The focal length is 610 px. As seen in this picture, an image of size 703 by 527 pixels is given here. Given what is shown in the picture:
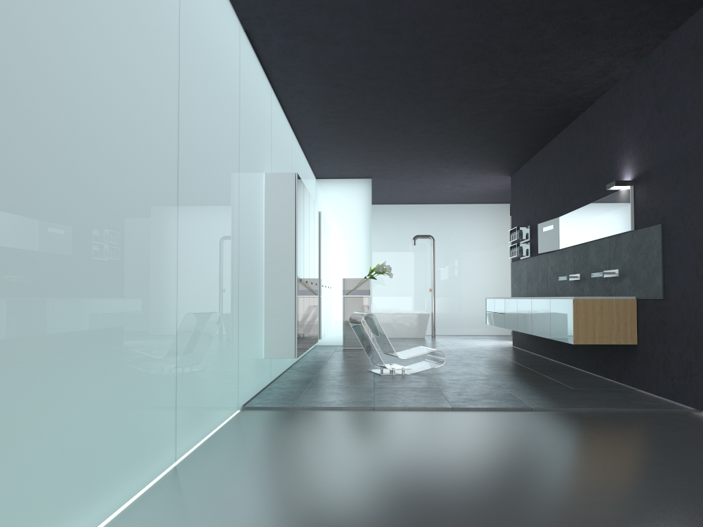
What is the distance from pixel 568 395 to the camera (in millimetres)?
6678

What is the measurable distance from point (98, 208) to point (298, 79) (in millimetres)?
5170

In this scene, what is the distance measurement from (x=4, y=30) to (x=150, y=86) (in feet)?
4.68

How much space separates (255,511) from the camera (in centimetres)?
311

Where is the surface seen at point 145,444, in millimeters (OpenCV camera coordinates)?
(-1176, 963, 3482)

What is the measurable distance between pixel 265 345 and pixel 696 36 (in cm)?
549

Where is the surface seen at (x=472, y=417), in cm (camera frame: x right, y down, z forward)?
(111, 129, 556)

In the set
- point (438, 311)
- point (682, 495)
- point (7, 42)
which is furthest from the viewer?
point (438, 311)

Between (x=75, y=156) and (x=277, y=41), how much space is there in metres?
4.27

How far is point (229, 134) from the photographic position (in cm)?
553

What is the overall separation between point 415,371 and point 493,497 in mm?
5288

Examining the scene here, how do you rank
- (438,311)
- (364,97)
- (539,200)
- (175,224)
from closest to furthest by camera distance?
1. (175,224)
2. (364,97)
3. (539,200)
4. (438,311)

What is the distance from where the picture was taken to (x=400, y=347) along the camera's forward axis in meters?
13.2

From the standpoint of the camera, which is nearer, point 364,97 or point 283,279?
point 283,279

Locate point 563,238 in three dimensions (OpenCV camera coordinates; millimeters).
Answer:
(3393, -612, 9719)

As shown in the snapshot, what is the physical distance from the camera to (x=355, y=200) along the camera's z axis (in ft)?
45.1

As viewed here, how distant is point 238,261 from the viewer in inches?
232

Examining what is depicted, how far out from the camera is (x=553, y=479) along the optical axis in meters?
3.65

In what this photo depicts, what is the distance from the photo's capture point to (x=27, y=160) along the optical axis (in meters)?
2.30

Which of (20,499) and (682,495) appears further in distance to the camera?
(682,495)

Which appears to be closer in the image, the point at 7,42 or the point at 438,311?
the point at 7,42

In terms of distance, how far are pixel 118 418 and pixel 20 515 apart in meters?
0.87

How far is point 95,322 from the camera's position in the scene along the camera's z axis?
9.37 ft
